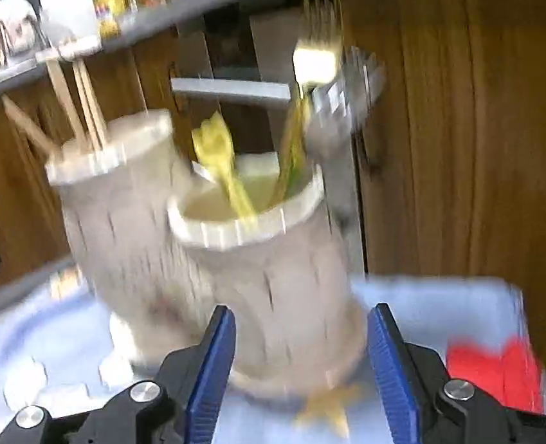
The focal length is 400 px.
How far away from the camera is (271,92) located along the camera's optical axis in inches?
19.96

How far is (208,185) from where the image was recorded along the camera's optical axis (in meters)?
0.220

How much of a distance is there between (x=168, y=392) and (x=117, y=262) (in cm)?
13.4

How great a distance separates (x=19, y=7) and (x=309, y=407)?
1.768 m

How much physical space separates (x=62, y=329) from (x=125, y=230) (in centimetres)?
18.0

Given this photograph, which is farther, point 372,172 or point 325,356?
point 372,172

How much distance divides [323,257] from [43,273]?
56.73 inches

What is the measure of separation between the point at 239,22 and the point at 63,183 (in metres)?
0.501

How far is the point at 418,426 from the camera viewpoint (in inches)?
2.66

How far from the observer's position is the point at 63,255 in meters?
1.337

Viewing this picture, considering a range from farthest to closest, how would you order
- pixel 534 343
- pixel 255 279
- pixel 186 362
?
pixel 534 343
pixel 255 279
pixel 186 362

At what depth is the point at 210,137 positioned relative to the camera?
22.0 centimetres

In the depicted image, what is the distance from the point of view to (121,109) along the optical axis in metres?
1.290

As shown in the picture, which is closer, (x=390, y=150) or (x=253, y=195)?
(x=253, y=195)

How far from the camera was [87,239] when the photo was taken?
0.199 metres

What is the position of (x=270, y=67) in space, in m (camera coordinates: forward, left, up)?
(0.564, 0.006, 0.232)

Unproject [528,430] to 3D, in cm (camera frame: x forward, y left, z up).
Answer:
(6.2, -5.3, -4.4)

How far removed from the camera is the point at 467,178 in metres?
0.351

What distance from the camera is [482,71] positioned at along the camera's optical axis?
287mm

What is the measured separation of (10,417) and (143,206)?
0.686 feet

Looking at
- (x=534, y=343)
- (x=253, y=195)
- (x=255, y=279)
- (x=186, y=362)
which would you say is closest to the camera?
(x=186, y=362)

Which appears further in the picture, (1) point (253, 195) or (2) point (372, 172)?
(2) point (372, 172)

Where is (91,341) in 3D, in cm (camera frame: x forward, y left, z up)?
(29.1, 15.1, -9.7)
